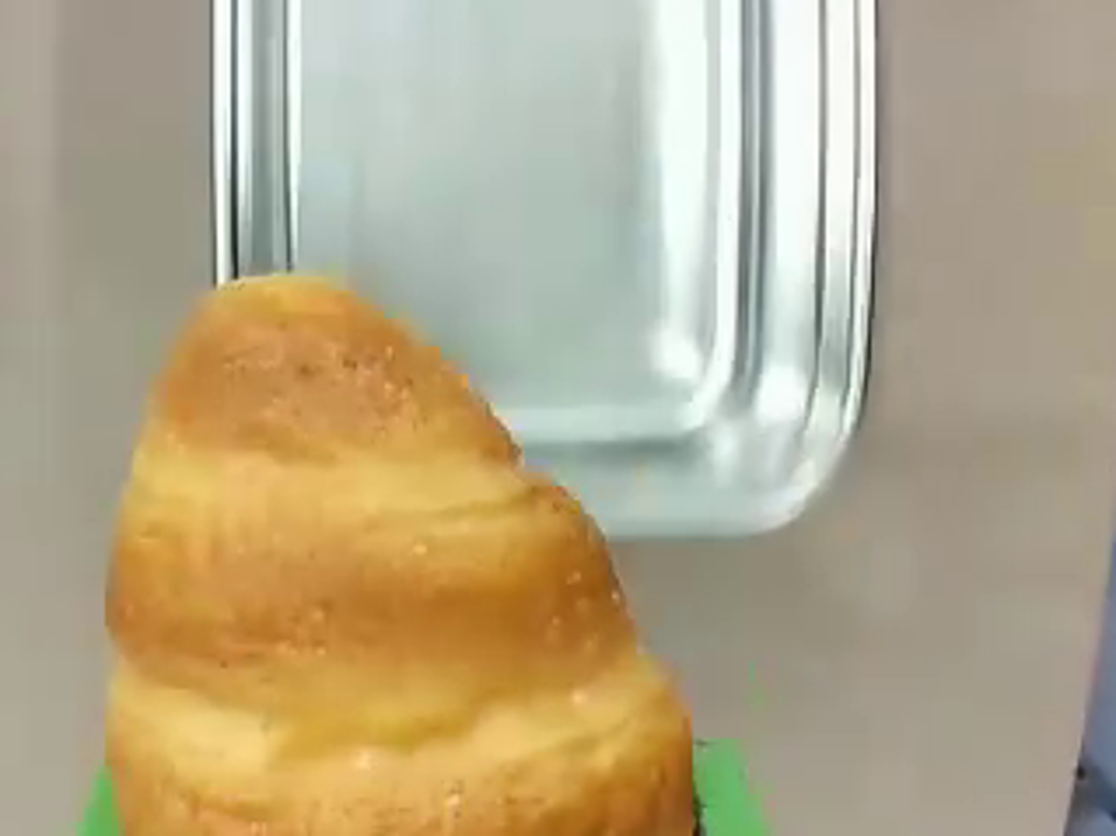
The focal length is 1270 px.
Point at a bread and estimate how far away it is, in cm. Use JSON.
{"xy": [397, 816], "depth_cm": 9.6}
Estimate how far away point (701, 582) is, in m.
0.305
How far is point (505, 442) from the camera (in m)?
0.111
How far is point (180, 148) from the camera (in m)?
0.276
